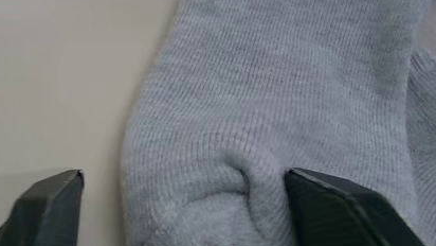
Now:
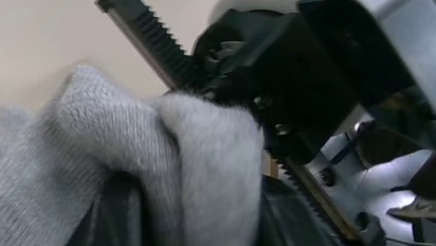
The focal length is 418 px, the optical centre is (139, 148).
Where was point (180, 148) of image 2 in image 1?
moved
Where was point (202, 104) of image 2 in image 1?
moved
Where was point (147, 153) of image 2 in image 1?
moved
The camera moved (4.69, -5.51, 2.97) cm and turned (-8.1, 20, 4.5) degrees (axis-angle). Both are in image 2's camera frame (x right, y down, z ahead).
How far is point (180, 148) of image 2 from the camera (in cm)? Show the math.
In image 1: it moved, so can't triangulate
Depth ≈ 7.7 cm
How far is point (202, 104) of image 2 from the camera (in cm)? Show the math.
In image 1: it moved, so can't triangulate
Depth ≈ 8.4 cm
